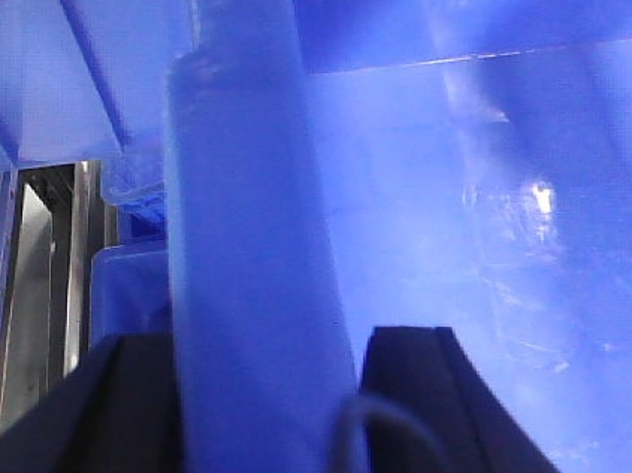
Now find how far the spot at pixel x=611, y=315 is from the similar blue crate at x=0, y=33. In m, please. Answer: Roughly 0.294 meters.
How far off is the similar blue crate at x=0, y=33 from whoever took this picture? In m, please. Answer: Roughly 0.340 meters.
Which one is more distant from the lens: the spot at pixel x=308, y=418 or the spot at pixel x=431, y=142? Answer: The spot at pixel x=431, y=142.
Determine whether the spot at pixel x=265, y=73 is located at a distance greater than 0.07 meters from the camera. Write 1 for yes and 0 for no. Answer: 1
